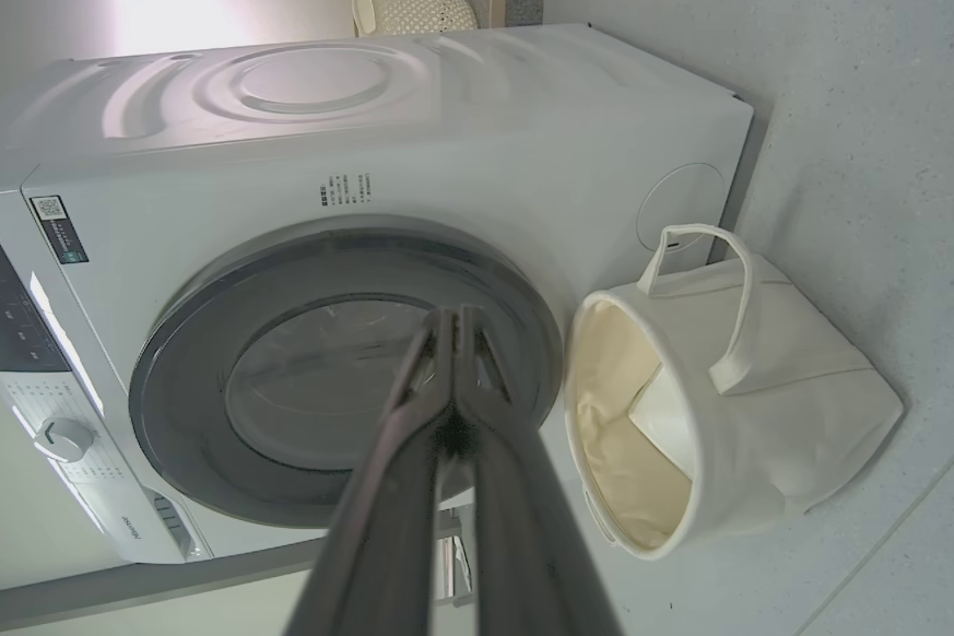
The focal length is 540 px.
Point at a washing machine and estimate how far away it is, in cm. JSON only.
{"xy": [471, 140], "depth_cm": 50.5}
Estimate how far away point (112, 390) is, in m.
0.561
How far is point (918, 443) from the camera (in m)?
0.448
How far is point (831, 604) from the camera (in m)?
0.561
